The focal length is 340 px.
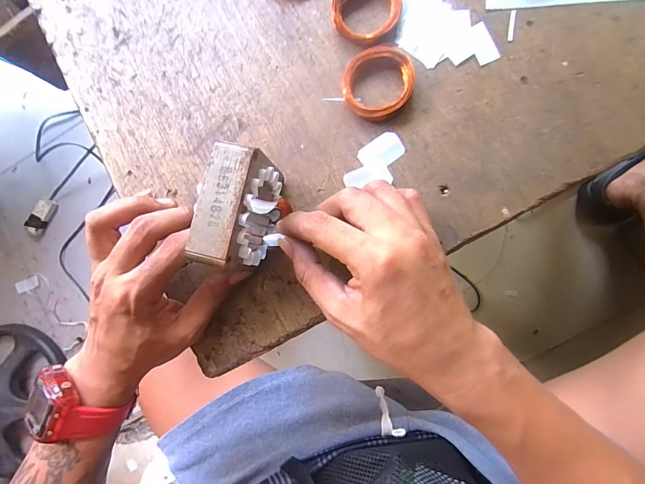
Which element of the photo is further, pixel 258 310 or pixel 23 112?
pixel 23 112

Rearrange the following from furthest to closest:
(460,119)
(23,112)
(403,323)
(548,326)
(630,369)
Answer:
(23,112) > (548,326) > (630,369) > (460,119) > (403,323)

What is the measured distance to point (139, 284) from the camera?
218 millimetres

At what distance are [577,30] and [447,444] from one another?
0.379 meters

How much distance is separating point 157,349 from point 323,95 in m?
0.228

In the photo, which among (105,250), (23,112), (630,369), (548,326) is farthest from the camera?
(23,112)

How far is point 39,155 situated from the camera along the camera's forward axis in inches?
41.59

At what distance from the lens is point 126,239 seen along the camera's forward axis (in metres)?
0.217

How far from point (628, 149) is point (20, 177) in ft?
4.714

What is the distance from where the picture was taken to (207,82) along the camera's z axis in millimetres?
283

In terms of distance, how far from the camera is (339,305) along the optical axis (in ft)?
0.685

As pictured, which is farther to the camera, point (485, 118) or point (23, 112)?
point (23, 112)

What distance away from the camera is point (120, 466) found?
0.790 metres

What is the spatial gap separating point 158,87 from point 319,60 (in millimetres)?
139

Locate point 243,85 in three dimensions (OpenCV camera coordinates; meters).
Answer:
(-0.065, -0.128, 0.279)

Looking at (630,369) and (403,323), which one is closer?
(403,323)

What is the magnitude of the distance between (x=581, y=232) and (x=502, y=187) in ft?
1.951

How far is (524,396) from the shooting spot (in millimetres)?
209

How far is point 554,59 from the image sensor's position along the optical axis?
0.248m

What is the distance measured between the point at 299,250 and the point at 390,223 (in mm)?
63

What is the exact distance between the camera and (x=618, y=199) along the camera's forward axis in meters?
0.611

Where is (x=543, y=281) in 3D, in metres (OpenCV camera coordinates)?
(0.451, 0.081, 0.696)

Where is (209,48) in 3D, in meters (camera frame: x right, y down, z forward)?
(-0.095, -0.162, 0.285)
